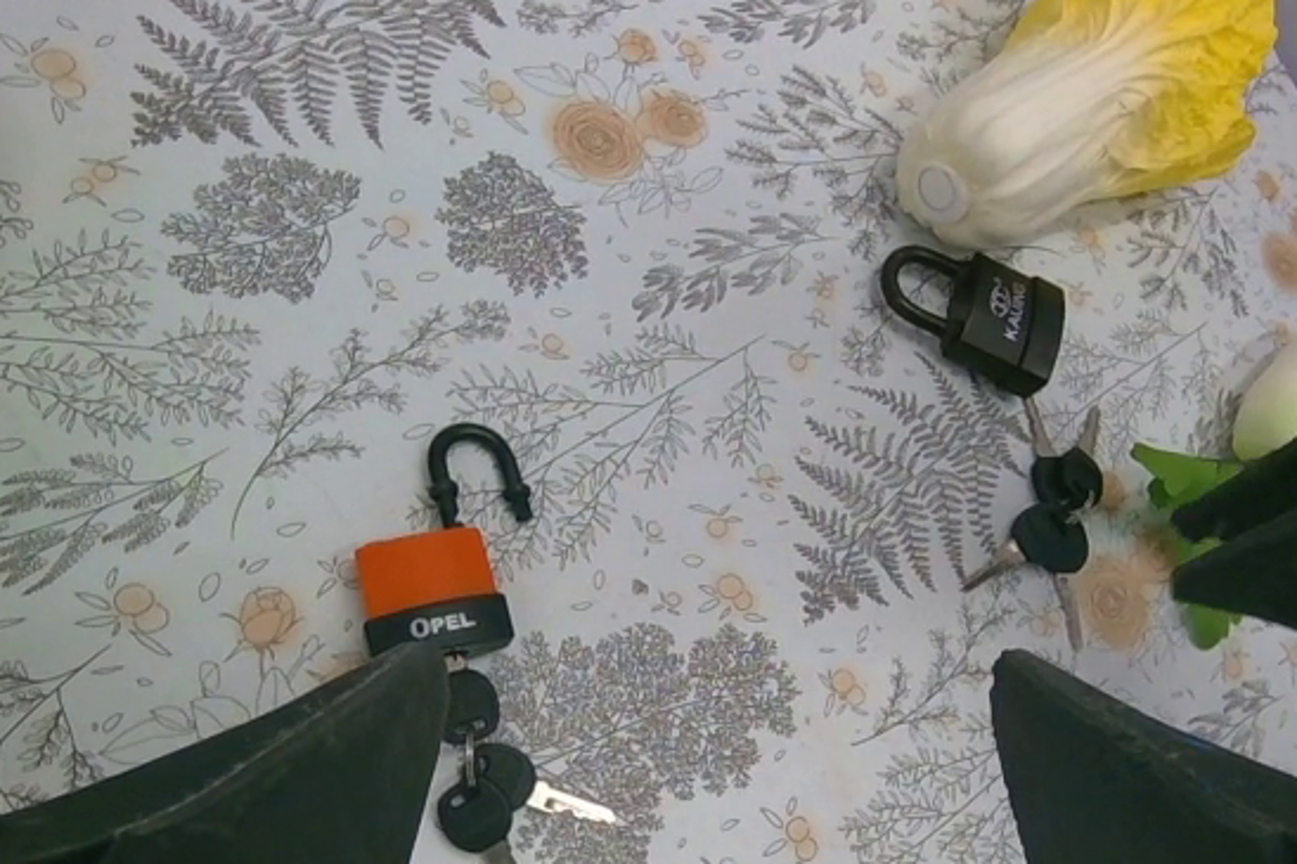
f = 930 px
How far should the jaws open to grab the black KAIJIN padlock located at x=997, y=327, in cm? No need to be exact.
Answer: Something like 5 cm.
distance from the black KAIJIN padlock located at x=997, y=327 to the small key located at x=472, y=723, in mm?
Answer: That's roughly 286 mm.
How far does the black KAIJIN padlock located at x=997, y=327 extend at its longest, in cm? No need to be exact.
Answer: 9 cm or so.
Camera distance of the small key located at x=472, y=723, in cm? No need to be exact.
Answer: I'd estimate 30 cm.
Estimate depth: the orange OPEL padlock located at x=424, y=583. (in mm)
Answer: Close to 300 mm.
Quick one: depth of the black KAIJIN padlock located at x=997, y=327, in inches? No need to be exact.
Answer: That's 17 in.
